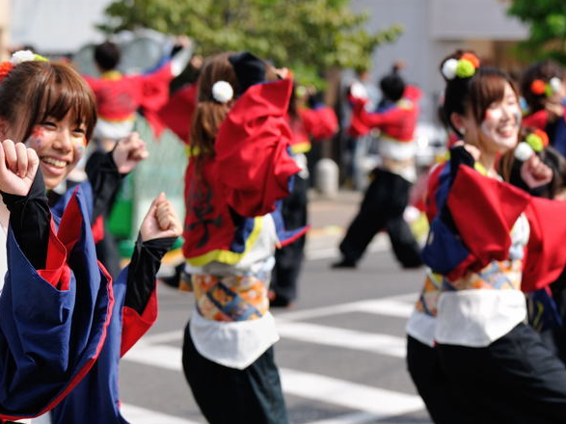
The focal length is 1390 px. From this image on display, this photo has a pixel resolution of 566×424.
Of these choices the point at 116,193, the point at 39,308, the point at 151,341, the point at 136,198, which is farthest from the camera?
the point at 136,198

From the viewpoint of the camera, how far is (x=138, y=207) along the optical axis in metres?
13.8

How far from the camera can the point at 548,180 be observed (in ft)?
16.9

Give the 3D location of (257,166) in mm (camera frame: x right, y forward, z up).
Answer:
(-87, 4840, 159)

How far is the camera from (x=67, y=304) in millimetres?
2773

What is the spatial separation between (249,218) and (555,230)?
1.10 meters

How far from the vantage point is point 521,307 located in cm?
481

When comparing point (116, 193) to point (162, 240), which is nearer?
point (162, 240)

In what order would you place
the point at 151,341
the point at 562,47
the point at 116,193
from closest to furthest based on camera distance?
the point at 116,193, the point at 151,341, the point at 562,47

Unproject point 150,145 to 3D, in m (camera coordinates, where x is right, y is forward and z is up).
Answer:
(-1.35, 14.21, 0.69)

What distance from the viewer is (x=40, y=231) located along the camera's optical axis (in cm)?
274

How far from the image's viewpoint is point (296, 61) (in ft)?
62.0

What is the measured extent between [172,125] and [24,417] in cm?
438

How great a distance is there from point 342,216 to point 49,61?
49.7 feet

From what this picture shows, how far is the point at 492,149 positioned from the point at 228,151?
0.94 meters

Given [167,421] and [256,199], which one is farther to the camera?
[167,421]

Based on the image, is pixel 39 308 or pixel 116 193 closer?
pixel 39 308

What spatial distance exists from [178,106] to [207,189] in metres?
2.08

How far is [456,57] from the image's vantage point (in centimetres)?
529

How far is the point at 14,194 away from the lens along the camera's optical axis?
107 inches

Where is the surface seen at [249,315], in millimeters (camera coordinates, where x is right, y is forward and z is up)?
(-122, 5012, -373)

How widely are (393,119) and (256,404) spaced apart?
8.89m

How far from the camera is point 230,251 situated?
506 centimetres
